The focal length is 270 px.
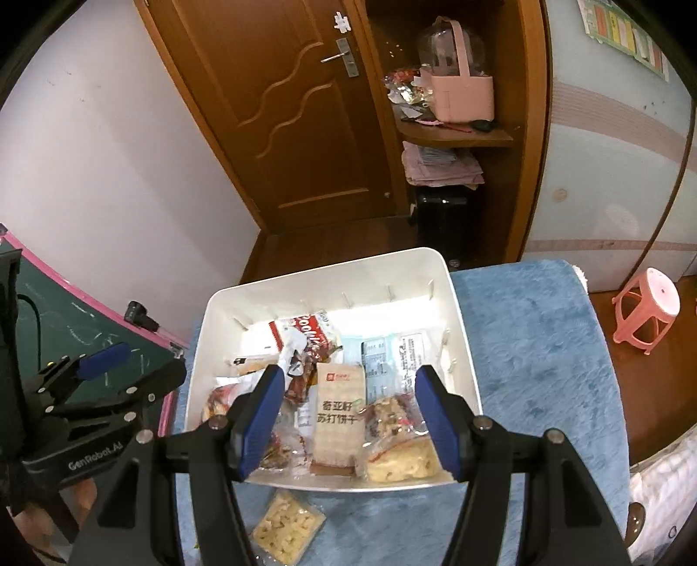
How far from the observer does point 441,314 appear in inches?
12.51

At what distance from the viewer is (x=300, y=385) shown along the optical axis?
0.290 m

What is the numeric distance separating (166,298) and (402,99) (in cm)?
115.4

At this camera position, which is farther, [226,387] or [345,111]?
[345,111]

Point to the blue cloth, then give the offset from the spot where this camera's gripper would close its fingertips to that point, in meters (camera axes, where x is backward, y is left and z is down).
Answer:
(532, 348), offset (-0.142, -0.227, 0.025)

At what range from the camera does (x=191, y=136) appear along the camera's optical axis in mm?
937

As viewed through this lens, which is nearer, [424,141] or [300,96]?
[424,141]

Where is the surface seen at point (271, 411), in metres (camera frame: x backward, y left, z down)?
(-0.094, 0.030, 0.044)

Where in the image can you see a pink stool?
[649,309]

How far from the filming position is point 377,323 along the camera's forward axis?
35.1 cm

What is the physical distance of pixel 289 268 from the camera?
4.657 ft

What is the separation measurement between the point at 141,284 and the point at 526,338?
3.577ft

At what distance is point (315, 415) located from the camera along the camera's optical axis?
0.275 meters

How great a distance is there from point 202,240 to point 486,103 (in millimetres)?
1229

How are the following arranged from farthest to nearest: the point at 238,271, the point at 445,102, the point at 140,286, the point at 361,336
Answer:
the point at 238,271
the point at 140,286
the point at 445,102
the point at 361,336

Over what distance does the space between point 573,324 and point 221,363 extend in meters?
0.488

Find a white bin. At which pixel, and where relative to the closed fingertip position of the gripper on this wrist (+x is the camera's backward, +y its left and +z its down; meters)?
(462,331), offset (-0.096, -0.102, -0.008)

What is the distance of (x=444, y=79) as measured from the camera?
46.7 cm

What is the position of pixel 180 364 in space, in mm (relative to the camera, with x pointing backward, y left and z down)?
(-142, 108, 41)

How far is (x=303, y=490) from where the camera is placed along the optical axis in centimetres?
25.2

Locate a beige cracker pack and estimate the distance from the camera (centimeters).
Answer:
[340, 414], 26.6 centimeters

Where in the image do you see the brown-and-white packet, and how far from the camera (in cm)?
(301, 370), 29.8 cm
